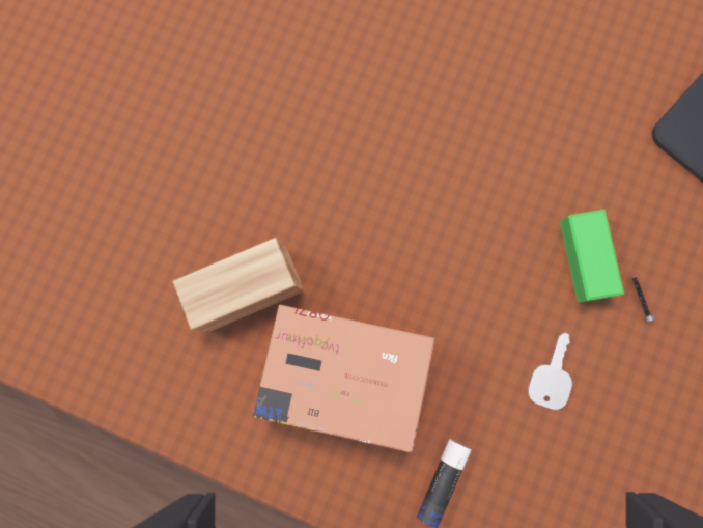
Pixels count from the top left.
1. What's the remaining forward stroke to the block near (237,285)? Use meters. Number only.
0.20
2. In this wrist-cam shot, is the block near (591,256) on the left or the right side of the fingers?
right
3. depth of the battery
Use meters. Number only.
0.35
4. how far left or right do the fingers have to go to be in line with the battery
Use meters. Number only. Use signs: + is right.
+0.03
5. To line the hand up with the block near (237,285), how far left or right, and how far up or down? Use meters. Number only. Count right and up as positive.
(-0.09, +0.05)
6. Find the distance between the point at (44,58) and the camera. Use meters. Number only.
0.41
